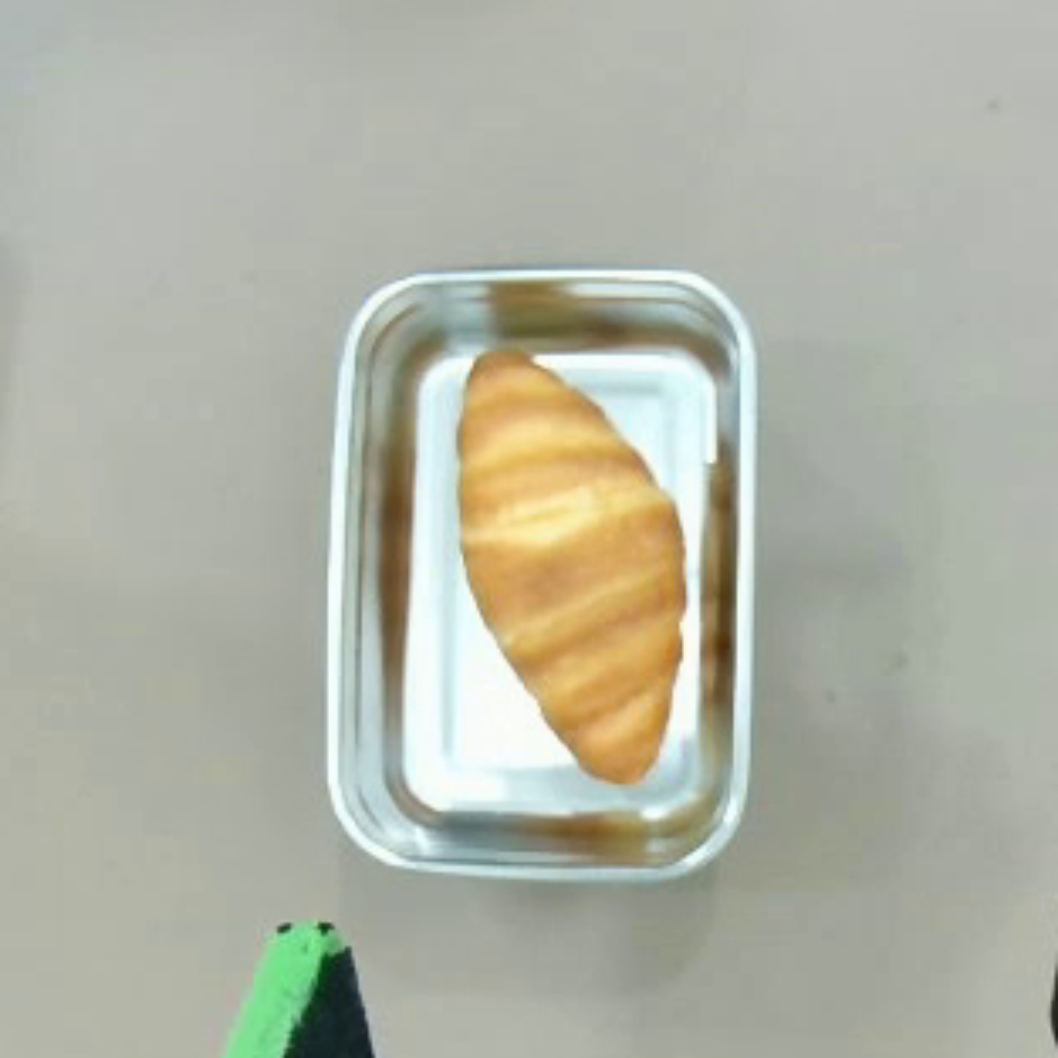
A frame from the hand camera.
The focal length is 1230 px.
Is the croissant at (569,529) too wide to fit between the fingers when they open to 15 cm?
no
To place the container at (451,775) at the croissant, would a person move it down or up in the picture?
up
